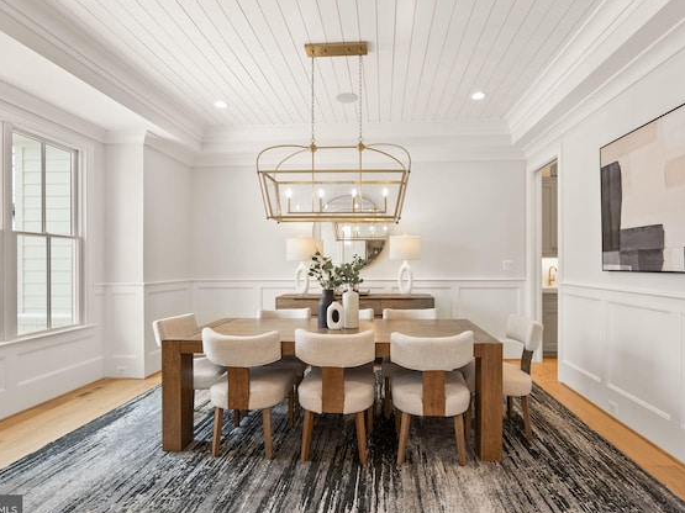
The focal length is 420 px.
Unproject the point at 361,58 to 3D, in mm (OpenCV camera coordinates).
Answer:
(145, -1583, 3337)

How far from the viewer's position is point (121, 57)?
10.6 feet

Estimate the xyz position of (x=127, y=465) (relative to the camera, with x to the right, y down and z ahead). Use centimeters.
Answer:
(-128, 125, 243)

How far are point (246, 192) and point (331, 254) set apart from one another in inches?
54.8

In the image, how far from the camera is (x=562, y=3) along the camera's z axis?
2.63m

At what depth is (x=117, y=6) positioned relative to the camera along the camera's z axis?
2.59 m

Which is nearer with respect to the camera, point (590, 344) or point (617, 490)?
point (617, 490)

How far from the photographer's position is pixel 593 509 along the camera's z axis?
2050 millimetres

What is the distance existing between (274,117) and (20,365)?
3423 mm

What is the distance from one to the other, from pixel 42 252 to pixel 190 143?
6.59 feet

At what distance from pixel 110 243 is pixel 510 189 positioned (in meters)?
4.68

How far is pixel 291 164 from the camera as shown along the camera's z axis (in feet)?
17.5

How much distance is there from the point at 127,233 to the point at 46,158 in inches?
39.0

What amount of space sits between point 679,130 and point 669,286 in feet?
3.07

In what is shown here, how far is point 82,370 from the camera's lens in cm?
400

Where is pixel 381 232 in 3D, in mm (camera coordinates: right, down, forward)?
(500, -306, 5325)

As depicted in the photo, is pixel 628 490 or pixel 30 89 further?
pixel 30 89

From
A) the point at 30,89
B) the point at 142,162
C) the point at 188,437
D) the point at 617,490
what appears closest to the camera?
the point at 617,490

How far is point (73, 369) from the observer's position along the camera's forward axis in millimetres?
3887

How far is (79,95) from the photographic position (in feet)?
11.0

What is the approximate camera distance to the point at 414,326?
3156mm

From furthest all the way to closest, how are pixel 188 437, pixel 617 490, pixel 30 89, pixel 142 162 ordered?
pixel 142 162 → pixel 30 89 → pixel 188 437 → pixel 617 490

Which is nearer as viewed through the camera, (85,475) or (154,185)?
(85,475)
